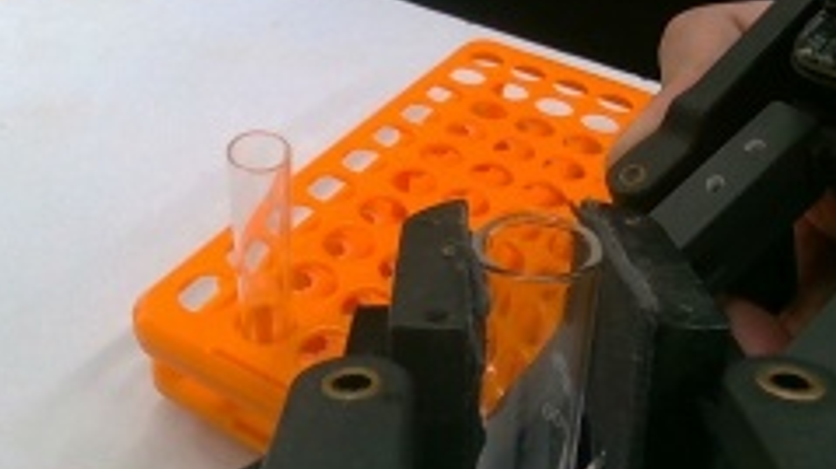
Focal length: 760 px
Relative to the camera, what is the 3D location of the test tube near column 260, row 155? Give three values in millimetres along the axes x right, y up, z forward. -44, 24, 179
